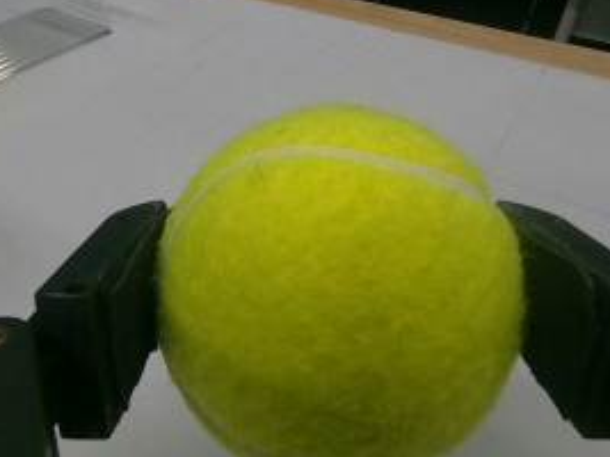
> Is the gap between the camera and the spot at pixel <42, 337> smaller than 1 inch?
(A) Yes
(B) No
(B)
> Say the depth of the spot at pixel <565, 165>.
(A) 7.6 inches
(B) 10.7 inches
(B)
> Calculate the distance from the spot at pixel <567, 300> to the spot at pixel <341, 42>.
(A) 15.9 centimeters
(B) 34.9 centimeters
(B)
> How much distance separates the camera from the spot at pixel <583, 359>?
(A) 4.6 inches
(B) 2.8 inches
(B)
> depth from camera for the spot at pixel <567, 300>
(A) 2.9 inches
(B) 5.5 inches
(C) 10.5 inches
(A)
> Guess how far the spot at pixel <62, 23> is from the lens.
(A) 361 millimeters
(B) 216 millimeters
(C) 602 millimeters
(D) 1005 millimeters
(A)
